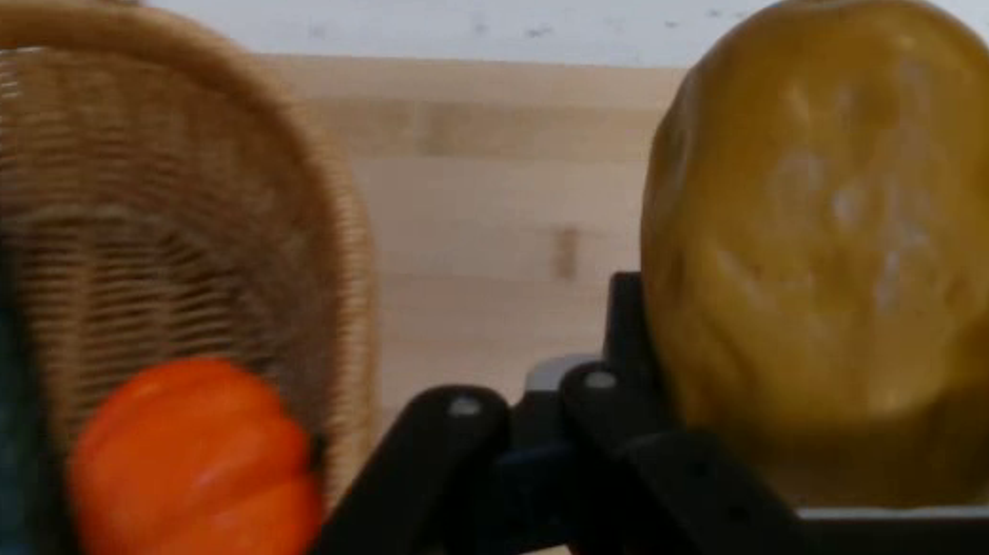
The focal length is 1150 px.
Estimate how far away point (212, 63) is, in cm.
36.3
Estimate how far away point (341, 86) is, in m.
0.444
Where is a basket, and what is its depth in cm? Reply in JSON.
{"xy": [156, 187], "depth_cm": 40.7}
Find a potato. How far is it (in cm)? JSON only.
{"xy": [841, 244], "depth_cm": 14.0}
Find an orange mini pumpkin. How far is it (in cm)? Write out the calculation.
Location: (189, 483)
Opposite edges: (69, 471), (309, 471)
Size in pixels = 309 - 69 = 240 px
Actual size: about 6.1 cm
Depth = focal length * actual size / size in pixels = 1150 * 6.1 / 240 = 29.2 cm
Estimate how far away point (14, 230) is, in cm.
40.9
